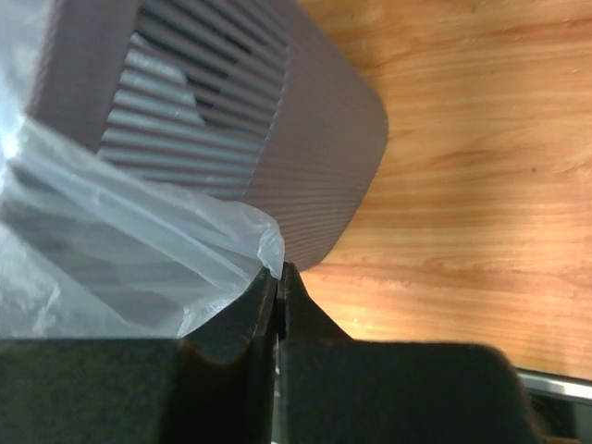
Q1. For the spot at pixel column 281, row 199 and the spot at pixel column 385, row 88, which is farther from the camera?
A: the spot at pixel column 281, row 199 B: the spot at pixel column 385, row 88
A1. B

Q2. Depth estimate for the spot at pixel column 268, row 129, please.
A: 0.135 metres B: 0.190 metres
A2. B

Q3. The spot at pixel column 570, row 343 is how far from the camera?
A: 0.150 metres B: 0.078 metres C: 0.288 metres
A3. C

